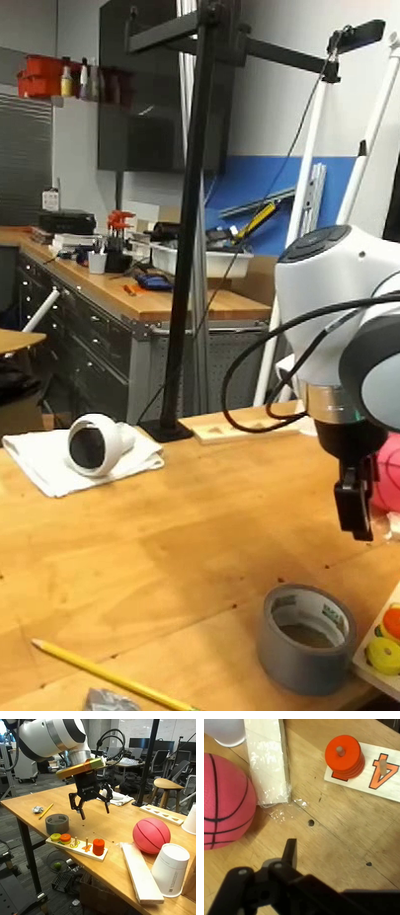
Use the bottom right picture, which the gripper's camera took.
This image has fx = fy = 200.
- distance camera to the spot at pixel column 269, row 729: 10.4 inches
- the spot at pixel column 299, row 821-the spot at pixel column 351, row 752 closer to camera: the spot at pixel column 351, row 752
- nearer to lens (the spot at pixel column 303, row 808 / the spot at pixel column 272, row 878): the spot at pixel column 272, row 878
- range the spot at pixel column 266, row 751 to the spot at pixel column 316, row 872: 6.8 inches
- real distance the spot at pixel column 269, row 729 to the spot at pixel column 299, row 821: 5.0 inches
